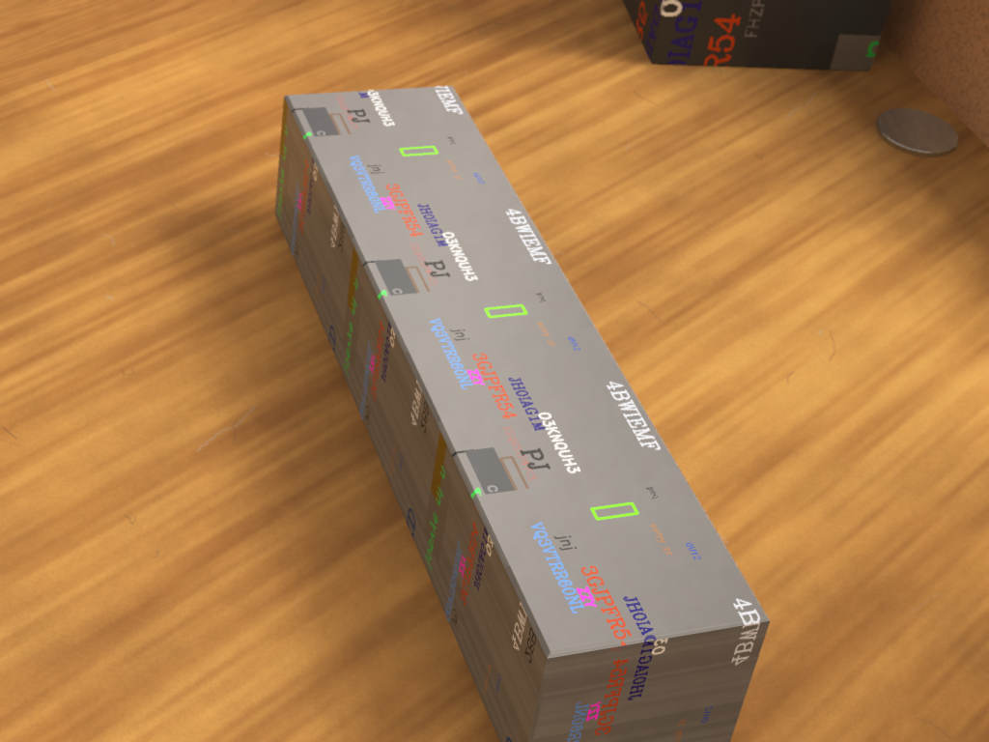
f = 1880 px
Q: distance from camera to the coin at pixel 917,132?
Options: 58 cm | 29 cm
A: 58 cm
Q: Pixel 157,231 is how far from the camera?
Options: 196 cm | 391 cm | 49 cm | 98 cm
A: 49 cm
Q: Please give distance of the coin at pixel 917,132 from pixel 155,735.
Options: 12 cm | 19 cm | 33 cm
A: 33 cm
